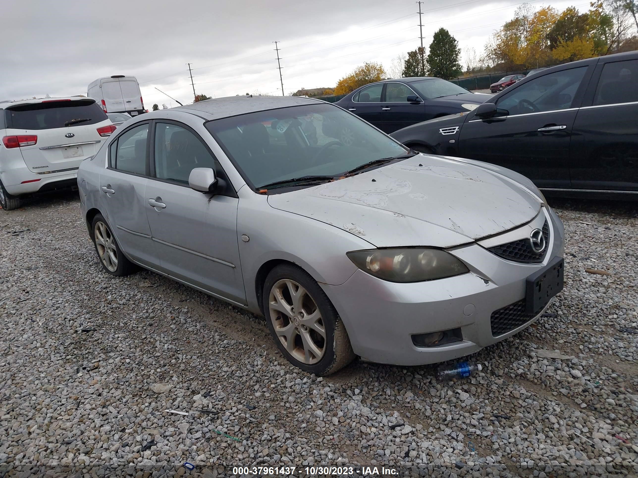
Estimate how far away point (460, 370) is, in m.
2.91
